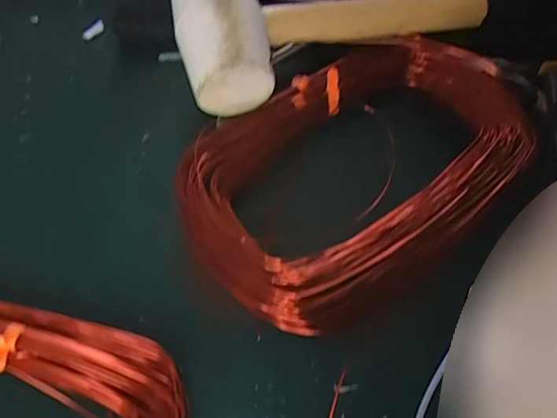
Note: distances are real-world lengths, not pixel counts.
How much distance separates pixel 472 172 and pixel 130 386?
0.597ft

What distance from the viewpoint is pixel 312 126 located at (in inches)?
10.89

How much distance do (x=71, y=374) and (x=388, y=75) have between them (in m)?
0.207

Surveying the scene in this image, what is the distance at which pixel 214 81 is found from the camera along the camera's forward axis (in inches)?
9.72

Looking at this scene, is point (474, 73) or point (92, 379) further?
point (474, 73)

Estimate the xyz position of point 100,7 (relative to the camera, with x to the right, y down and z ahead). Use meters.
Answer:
(-0.111, -0.126, 0.326)

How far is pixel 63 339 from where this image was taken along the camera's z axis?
8.45 inches

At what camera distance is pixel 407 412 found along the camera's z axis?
218mm

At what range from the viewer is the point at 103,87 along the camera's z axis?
0.978 ft

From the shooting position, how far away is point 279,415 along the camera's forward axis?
219mm

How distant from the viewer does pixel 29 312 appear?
0.740 ft

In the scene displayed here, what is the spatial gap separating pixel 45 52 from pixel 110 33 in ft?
0.138

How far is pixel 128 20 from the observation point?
31.4cm

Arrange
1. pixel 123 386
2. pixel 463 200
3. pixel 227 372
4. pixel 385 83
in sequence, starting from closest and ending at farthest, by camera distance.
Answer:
pixel 123 386, pixel 227 372, pixel 463 200, pixel 385 83

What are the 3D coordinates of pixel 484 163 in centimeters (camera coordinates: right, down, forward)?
(10.1, -2.2, 25.5)

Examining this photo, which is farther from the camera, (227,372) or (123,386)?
(227,372)

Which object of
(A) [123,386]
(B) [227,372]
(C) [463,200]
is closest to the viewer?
(A) [123,386]

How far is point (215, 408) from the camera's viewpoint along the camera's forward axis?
0.719 feet

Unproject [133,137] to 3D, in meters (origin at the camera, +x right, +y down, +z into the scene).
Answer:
(-0.079, -0.039, 0.284)

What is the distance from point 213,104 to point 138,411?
147 mm

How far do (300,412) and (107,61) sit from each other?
222 millimetres

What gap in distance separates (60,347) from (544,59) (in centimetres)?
29.4

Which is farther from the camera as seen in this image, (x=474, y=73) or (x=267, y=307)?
(x=474, y=73)
